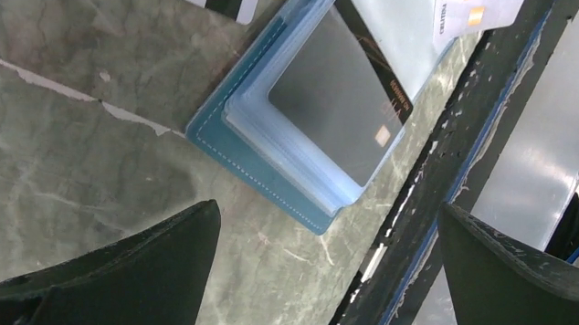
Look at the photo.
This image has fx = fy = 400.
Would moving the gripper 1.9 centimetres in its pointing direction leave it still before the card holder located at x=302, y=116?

yep

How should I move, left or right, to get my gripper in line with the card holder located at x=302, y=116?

Left!

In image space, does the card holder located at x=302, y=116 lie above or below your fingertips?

Above

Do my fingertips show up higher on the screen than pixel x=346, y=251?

Yep

